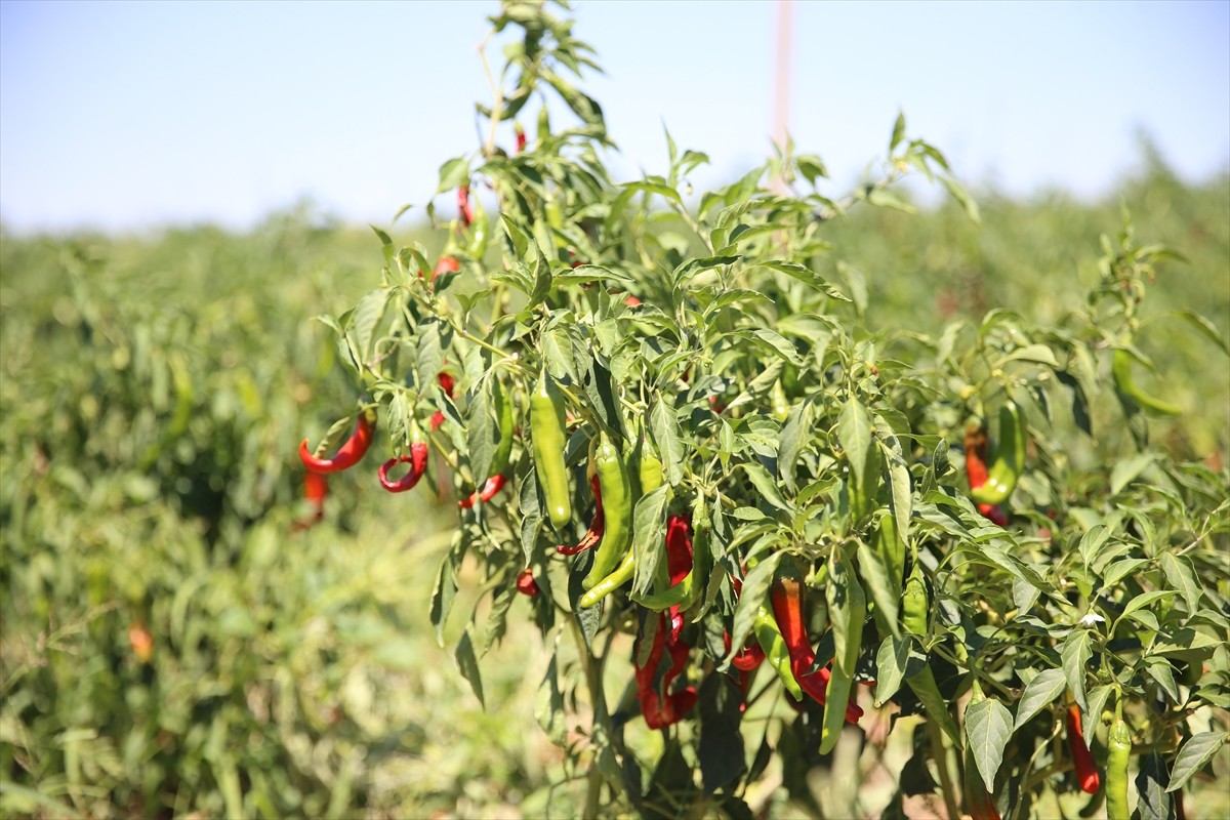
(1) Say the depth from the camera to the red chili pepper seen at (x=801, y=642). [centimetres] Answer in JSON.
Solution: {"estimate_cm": 115.4}
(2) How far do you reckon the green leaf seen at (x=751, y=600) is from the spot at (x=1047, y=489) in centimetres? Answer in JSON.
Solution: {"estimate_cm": 50.5}
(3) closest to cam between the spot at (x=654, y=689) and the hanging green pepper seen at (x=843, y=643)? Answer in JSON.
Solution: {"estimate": "hanging green pepper seen at (x=843, y=643)"}
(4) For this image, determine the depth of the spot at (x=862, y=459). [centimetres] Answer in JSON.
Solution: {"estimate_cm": 100.4}
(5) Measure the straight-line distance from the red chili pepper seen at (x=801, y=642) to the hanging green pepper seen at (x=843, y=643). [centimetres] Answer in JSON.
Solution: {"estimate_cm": 10.5}
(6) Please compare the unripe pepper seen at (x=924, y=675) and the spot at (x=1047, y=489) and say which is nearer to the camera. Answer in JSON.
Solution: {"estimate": "unripe pepper seen at (x=924, y=675)"}
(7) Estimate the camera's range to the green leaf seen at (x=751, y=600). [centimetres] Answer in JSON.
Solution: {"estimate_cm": 106.5}
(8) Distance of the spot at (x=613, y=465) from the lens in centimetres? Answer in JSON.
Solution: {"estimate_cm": 110.5}
